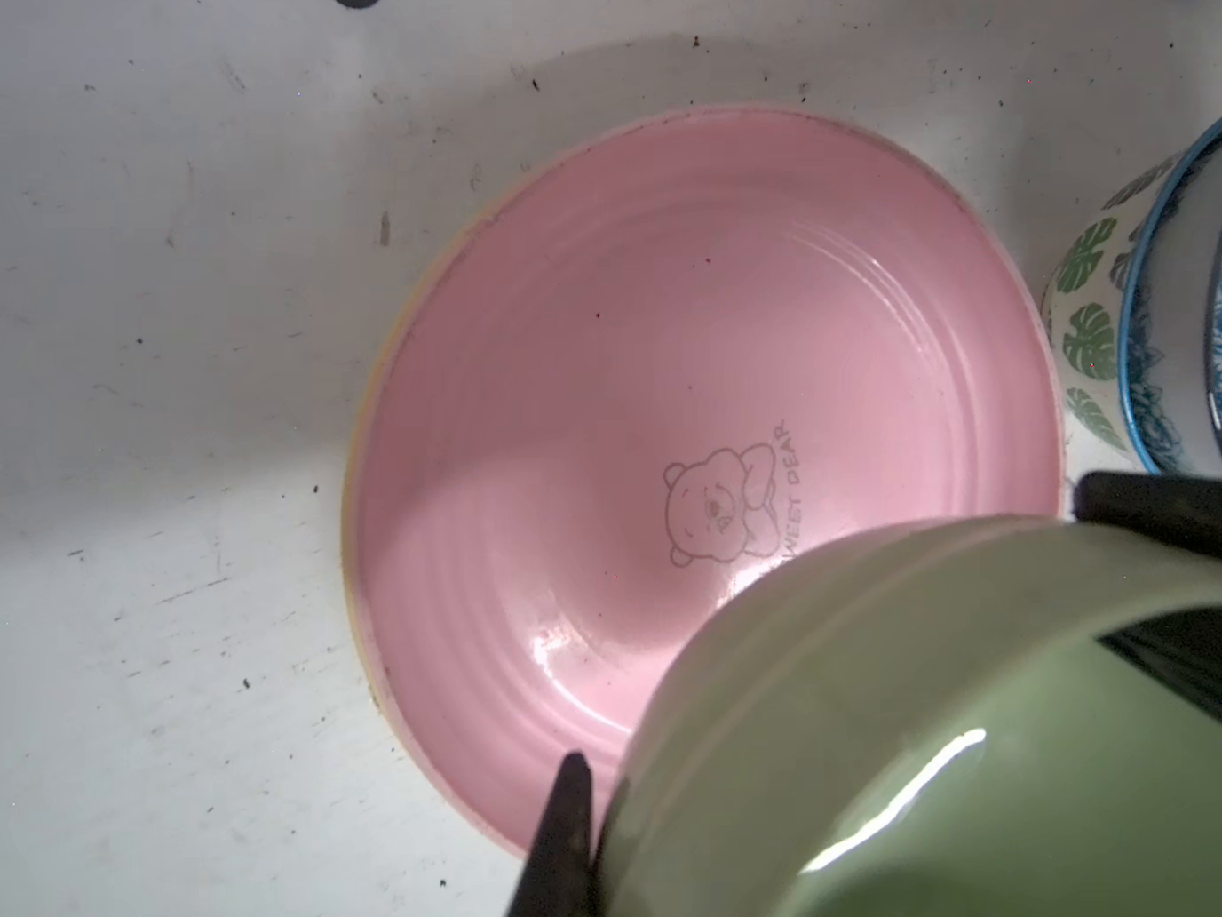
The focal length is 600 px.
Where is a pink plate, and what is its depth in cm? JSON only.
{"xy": [717, 357], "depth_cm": 17.4}
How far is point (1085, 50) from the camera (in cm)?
22.3
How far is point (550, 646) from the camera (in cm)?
17.1
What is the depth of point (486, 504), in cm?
15.9
